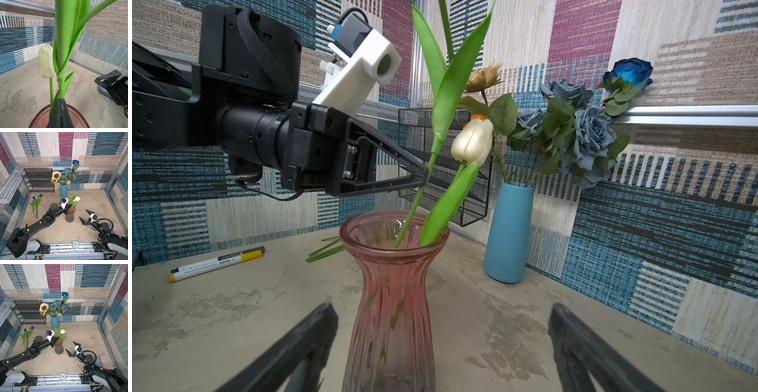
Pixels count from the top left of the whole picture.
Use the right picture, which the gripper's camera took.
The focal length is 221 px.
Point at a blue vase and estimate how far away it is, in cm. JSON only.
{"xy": [508, 233], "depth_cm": 49.7}
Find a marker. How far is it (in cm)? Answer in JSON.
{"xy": [216, 263], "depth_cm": 46.3}
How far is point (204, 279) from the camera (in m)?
0.431
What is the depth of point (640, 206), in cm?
46.9
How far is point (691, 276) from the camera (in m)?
0.423
